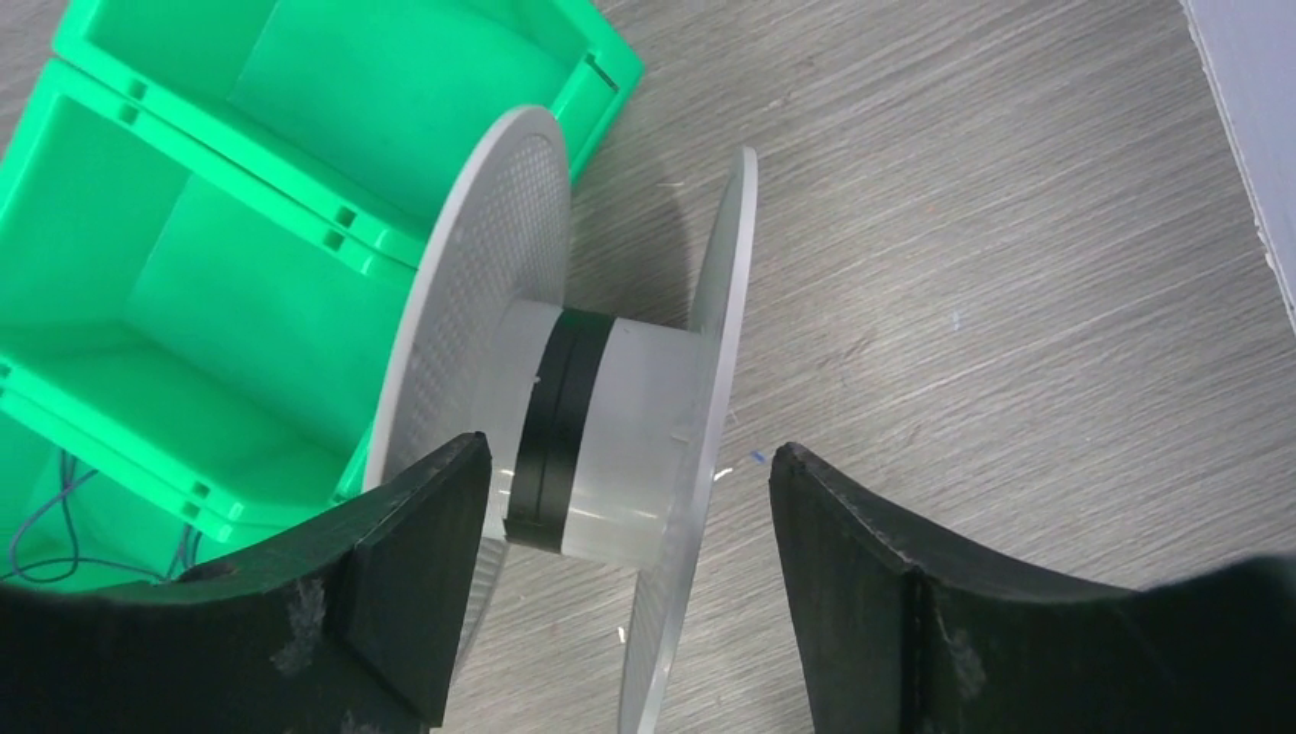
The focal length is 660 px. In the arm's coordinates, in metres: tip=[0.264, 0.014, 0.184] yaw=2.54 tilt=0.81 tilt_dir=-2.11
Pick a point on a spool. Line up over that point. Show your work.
Spool: at (592, 390)
Going straight down, the gripper lands at: (637, 428)
Offset right in the image ~ -0.013 m
Offset up in the image ~ 0.010 m
Image right, in the arm's axes = (cos(yaw), sin(yaw)) = (cos(2.54), sin(2.54)) = (-0.824, 0.566)
Image up, in the arm's axes = (-sin(yaw), cos(yaw)) = (-0.566, -0.824)
Move = offset right * image right + offset up * image up = -0.013 * (-0.824, 0.566) + 0.010 * (-0.566, -0.824) = (0.005, -0.016) m
Target = tip + move = (0.264, 0.014) + (0.005, -0.016) = (0.269, -0.002) m
Distance to move = sqrt(0.005**2 + (-0.016)**2) = 0.017 m
Lined up before moving (within 0.02 m)? 0.017 < 0.02, so yes
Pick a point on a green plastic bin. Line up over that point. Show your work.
Green plastic bin: at (200, 312)
Going straight down, the gripper lands at: (637, 428)
Offset right in the image ~ -0.225 m
Offset up in the image ~ 0.036 m
Image right, in the arm's axes = (cos(yaw), sin(yaw)) = (cos(2.54), sin(2.54)) = (-0.824, 0.566)
Image up, in the arm's axes = (-sin(yaw), cos(yaw)) = (-0.566, -0.824)
Move = offset right * image right + offset up * image up = -0.225 * (-0.824, 0.566) + 0.036 * (-0.566, -0.824) = (0.165, -0.157) m
Target = tip + move = (0.264, 0.014) + (0.165, -0.157) = (0.429, -0.143) m
Distance to move = sqrt(0.165**2 + (-0.157)**2) = 0.228 m
Lined up before moving (within 0.02 m)? 0.228 >= 0.02, so no
